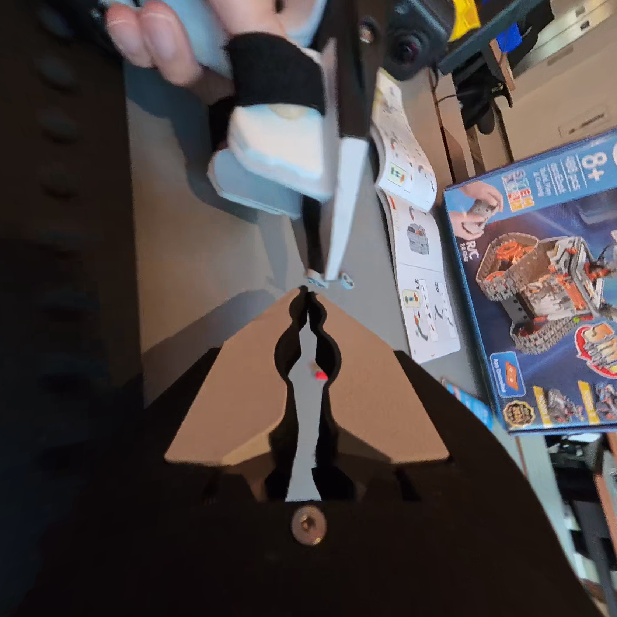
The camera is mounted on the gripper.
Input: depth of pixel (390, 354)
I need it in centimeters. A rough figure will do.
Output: 9 centimeters
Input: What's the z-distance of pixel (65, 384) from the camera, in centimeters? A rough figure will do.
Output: 9 centimeters
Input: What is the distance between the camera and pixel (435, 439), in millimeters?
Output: 66 millimeters
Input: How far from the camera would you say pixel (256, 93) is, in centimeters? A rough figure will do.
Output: 11 centimeters
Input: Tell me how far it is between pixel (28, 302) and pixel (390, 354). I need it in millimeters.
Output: 112 millimeters
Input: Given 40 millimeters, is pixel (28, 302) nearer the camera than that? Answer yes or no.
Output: no
